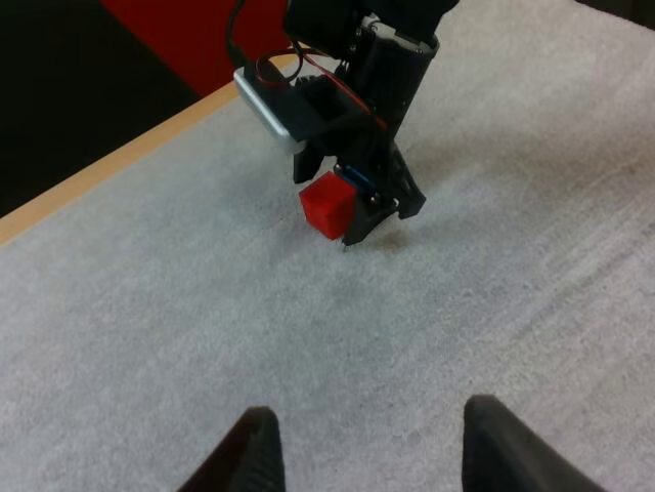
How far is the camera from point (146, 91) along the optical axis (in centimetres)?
100.9

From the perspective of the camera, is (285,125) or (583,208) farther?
(583,208)

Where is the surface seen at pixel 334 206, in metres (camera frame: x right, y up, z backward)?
(-0.006, 0.044, -0.539)

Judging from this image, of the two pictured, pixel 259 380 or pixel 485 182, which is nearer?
pixel 259 380

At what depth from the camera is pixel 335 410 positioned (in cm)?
46.2

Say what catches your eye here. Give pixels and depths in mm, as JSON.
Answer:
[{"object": "red cube", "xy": [329, 204], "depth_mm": 541}]

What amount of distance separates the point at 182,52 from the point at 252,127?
0.41 m

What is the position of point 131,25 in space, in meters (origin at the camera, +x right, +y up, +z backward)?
(-0.314, 0.348, -0.944)

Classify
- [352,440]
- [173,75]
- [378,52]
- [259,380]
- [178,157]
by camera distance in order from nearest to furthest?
1. [378,52]
2. [352,440]
3. [259,380]
4. [178,157]
5. [173,75]

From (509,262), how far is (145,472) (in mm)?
326

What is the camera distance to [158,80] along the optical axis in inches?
39.92

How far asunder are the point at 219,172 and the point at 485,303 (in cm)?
31.1

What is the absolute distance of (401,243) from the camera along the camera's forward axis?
55.3 centimetres

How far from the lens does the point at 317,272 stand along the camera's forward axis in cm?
54.7

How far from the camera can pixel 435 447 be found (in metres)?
0.43

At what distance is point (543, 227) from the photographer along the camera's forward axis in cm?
54.1

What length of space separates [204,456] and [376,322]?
0.17 m

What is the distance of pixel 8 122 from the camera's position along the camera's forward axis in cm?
88.9
